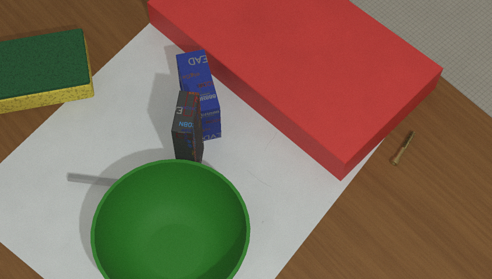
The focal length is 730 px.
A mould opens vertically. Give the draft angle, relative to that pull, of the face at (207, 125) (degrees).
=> 0
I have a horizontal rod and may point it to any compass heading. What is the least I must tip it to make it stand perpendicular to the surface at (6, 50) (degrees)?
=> 90
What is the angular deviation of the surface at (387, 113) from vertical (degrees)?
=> 90
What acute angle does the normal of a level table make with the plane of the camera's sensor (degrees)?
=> 60
